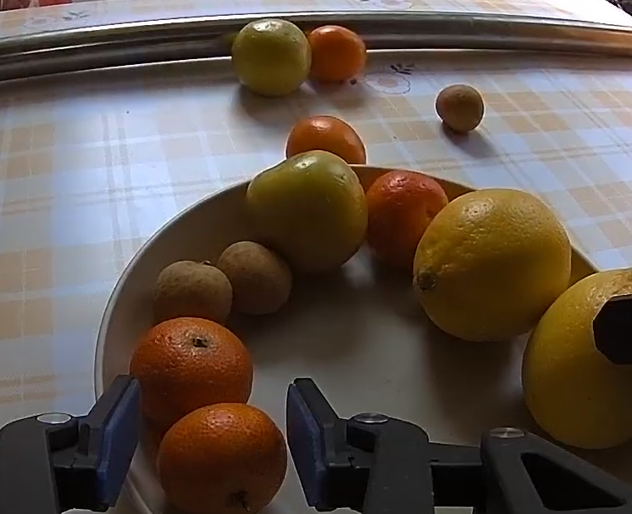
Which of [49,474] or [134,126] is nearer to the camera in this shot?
[49,474]

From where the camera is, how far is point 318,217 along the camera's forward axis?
0.228 meters

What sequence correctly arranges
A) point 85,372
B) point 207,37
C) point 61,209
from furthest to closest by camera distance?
1. point 207,37
2. point 61,209
3. point 85,372

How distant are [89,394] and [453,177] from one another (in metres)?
0.218

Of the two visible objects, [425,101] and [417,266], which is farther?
[425,101]

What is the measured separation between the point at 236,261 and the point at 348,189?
5.0 cm

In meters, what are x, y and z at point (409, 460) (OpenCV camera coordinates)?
(0.015, 0.031, 0.093)

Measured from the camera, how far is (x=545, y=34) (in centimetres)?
46.1

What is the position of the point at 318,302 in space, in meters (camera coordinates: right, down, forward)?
(0.001, 0.018, 0.242)

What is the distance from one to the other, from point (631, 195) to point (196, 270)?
269 mm

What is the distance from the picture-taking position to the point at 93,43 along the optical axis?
14.01 inches

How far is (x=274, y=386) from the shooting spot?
0.693ft

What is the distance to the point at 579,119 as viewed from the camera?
1.305ft

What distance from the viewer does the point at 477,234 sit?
0.681 feet

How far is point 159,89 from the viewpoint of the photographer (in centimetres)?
35.9

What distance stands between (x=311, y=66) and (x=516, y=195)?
0.203 metres

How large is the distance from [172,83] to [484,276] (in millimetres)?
245

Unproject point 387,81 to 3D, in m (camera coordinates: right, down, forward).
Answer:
(0.050, -0.116, 0.402)

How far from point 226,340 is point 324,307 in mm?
63

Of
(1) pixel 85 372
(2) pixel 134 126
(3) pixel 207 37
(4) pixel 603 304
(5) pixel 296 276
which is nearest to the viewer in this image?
(4) pixel 603 304

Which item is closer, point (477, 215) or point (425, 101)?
point (477, 215)

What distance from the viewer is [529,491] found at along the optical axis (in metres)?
0.079

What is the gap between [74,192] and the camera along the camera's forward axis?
11.03 inches
